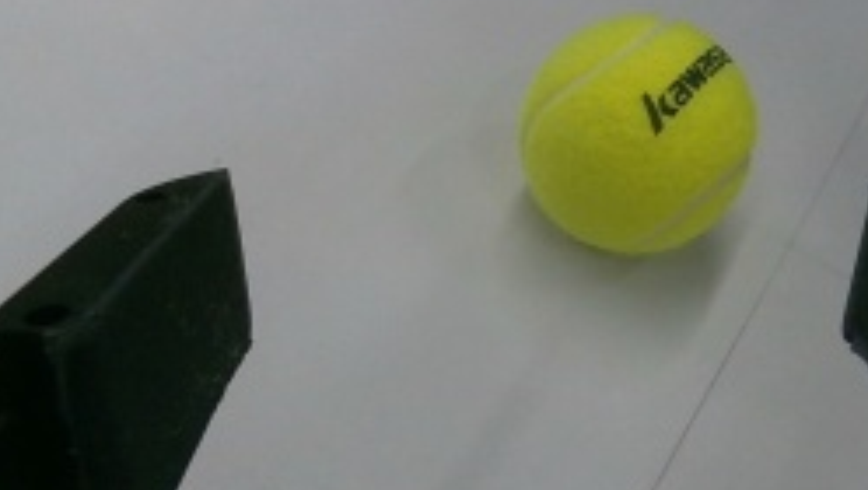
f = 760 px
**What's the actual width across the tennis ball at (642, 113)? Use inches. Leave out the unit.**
2.4

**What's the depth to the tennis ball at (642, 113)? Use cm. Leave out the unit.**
18.5

